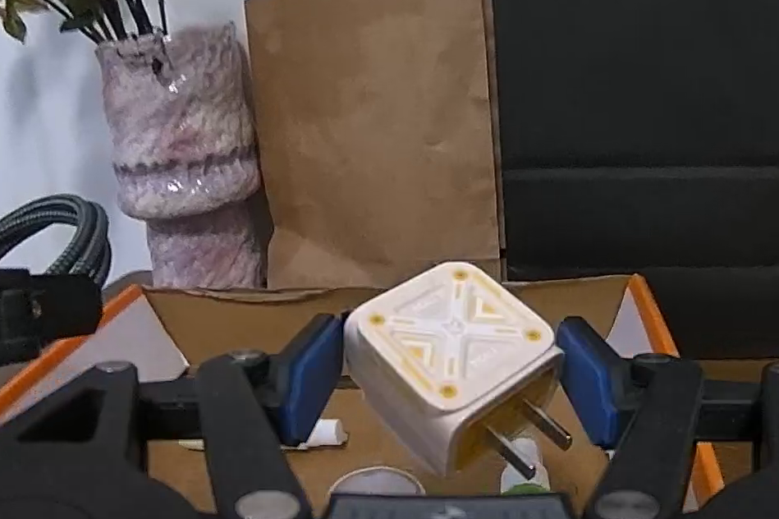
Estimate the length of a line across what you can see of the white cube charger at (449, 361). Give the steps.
Physical size ≈ 4.2 cm
Opposite edges: (377, 413), (526, 307)
Size in the image = √((526 - 377)² + (413 - 307)²) = 183 px
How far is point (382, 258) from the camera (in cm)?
45.3
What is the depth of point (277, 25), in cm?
46.4
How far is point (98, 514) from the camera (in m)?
0.048
